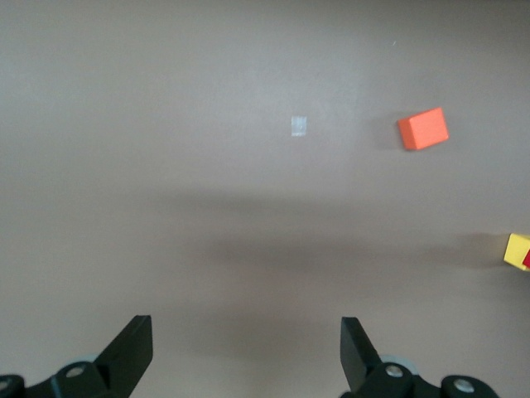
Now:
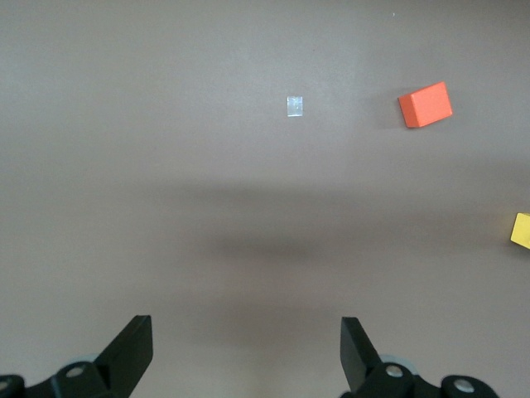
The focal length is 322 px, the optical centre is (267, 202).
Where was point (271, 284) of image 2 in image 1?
[270, 297]
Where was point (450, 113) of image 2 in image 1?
[446, 137]
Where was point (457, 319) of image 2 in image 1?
[451, 336]
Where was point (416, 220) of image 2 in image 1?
[413, 238]
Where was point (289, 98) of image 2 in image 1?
[293, 118]
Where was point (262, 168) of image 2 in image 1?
[266, 184]
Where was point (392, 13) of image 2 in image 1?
[393, 42]
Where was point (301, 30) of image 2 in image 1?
[307, 54]
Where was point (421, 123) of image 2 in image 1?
[418, 146]
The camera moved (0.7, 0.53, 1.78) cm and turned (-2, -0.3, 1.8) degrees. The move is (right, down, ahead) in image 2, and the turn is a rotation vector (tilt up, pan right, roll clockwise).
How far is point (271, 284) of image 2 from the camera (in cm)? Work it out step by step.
In image 1: (270, 297)
Lens distortion: small
Corrected for the turn = (270, 297) rotated by (2, 0.3, -1.8) degrees = (274, 285)
Parallax in x = 274 - 271 = 3 px, too small to triangulate
Depth by eye ≈ 57.5 cm
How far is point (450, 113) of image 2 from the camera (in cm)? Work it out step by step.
In image 1: (446, 137)
Lens distortion: small
Corrected for the turn = (446, 137) rotated by (2, 0.3, -1.8) degrees = (447, 119)
Parallax in y = 119 - 113 = 6 px, too small to triangulate
Depth by eye ≈ 45.7 cm
